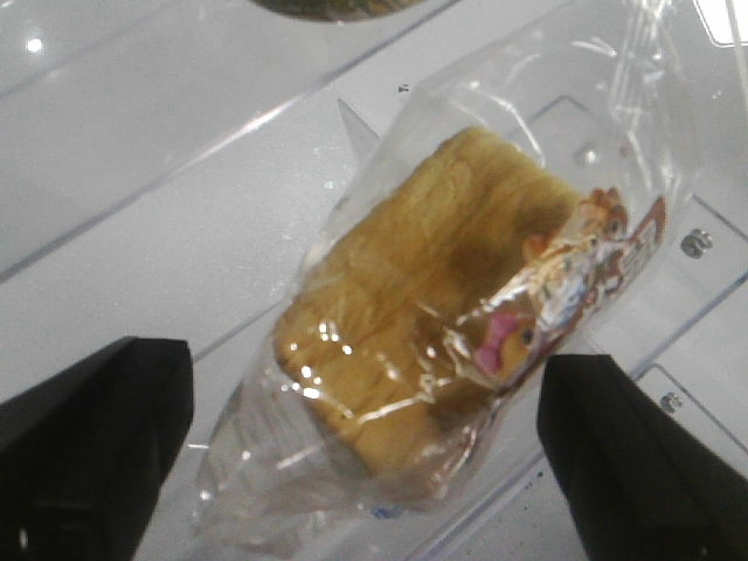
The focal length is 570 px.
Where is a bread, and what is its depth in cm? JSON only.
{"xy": [359, 333], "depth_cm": 11.7}
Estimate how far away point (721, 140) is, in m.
0.34
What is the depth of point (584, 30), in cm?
38.5
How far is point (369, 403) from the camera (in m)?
0.11
